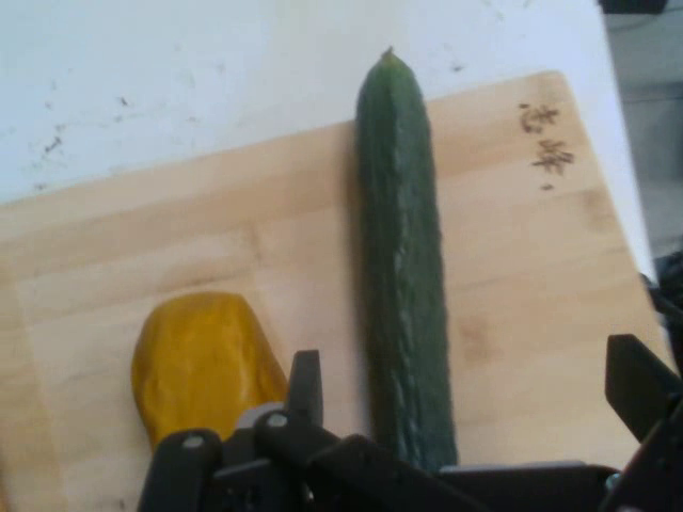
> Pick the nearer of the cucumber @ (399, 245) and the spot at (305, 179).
The cucumber @ (399, 245) is nearer the lens.
